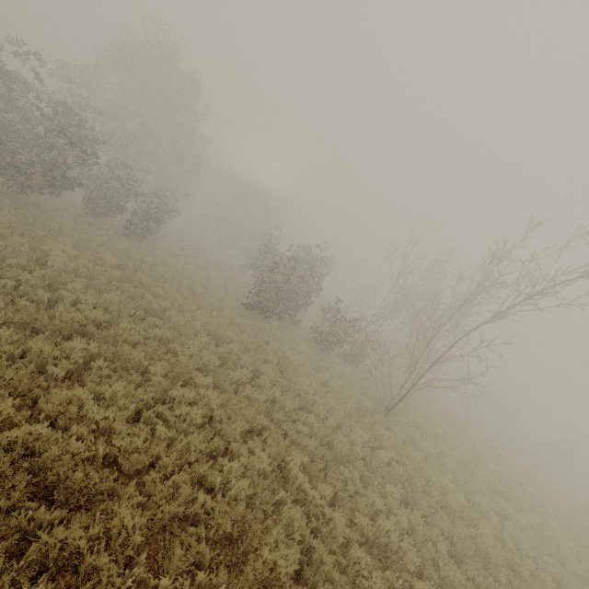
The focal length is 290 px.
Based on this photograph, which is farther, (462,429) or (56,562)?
(462,429)

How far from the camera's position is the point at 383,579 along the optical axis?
5.83 meters

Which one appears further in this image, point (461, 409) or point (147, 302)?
point (461, 409)

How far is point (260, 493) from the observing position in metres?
5.73

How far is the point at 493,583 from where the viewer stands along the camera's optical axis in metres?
7.46

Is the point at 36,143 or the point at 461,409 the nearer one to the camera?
the point at 36,143

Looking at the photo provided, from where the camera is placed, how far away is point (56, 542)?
3486 millimetres

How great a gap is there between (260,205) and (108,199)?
29.0 metres

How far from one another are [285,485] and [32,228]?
597 inches

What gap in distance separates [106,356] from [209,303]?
9.56m

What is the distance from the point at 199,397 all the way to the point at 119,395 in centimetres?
210

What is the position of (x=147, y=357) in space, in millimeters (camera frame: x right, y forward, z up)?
(-4225, 8477, -1815)

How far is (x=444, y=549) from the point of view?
24.3 ft

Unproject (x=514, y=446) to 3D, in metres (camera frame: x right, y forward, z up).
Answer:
(18.84, 25.17, -13.02)

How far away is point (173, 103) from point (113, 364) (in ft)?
100

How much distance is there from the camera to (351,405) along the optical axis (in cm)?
1412

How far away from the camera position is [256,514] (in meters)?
5.34

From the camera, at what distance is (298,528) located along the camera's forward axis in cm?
568

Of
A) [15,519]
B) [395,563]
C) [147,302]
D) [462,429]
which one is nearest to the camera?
[15,519]

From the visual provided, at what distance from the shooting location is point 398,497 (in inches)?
347

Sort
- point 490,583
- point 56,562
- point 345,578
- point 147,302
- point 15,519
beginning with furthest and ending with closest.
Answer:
1. point 147,302
2. point 490,583
3. point 345,578
4. point 15,519
5. point 56,562

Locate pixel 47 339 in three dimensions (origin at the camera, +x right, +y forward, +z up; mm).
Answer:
(-6172, 7355, -1115)
